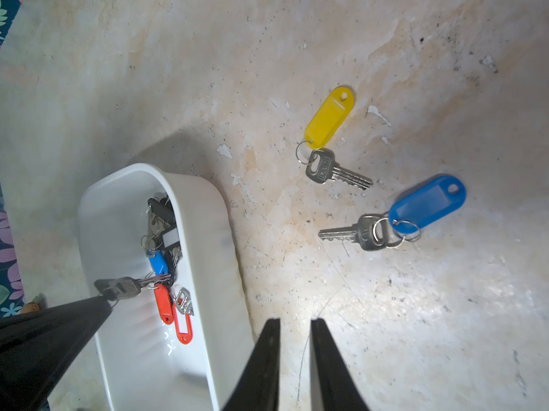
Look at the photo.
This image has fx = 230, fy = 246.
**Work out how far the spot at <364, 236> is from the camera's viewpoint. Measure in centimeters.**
16.7 cm.

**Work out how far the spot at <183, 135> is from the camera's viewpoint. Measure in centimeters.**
25.4 cm.

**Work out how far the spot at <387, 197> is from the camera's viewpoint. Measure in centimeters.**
16.0 cm.

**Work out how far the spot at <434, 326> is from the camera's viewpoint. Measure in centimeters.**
15.3 cm.

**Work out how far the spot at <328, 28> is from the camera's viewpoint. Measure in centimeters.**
16.9 cm.

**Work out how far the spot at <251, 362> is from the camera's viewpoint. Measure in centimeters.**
7.1 cm.

